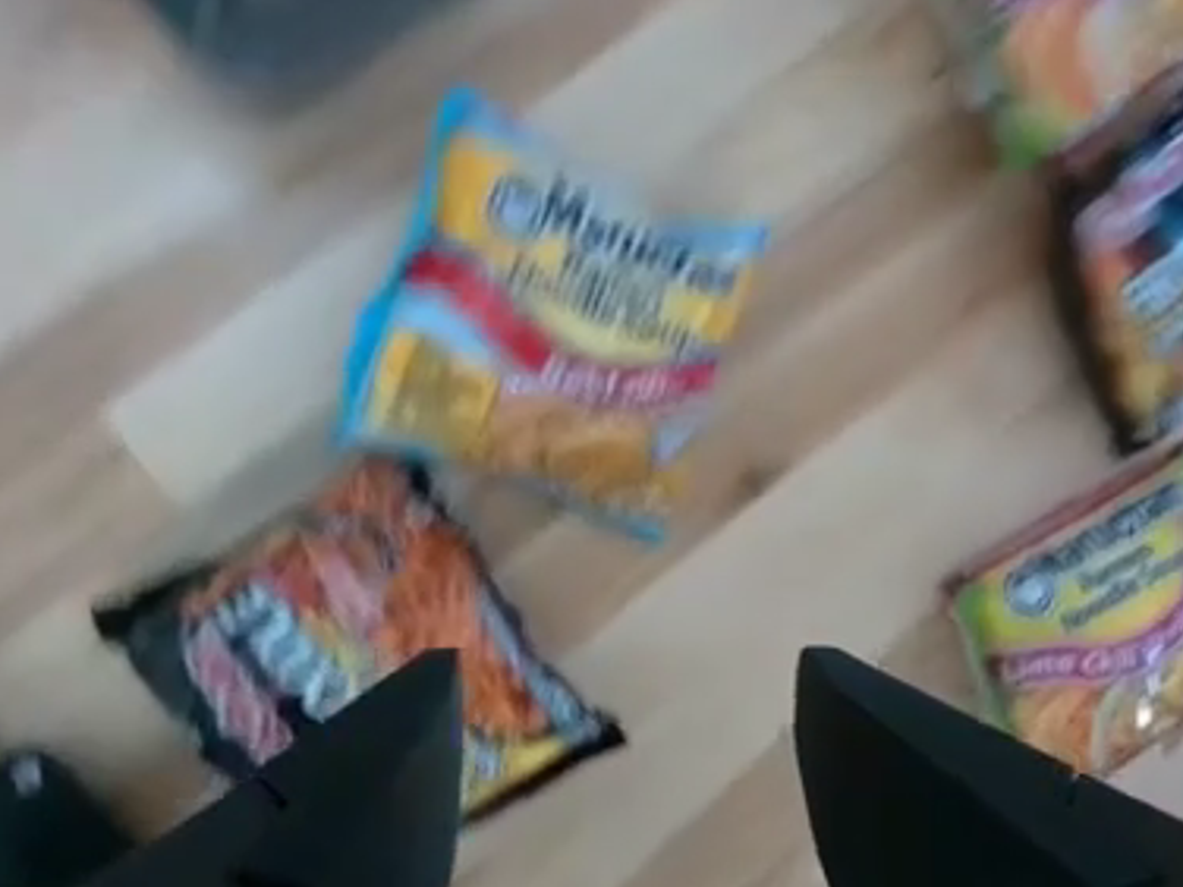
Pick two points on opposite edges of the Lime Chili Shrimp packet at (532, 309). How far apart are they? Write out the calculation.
Actual size ≈ 11.5 cm
Edge pixels: (396, 262), (714, 372)
Apparent size = √((714 − 396)² + (372 − 262)²) = 336 px
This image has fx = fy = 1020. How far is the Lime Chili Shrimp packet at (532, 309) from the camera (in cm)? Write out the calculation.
Distance = focal length × actual size ÷ apparent size = 1020 × 11.5 ÷ 336 = 34.9 cm
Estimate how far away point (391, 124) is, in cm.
36.1
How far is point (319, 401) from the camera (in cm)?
36.4
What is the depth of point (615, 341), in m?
0.34
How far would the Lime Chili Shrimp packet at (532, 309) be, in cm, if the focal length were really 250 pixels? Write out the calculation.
Distance = focal length × actual size ÷ apparent size = 250 × 11.5 ÷ 336 = 8.6 cm
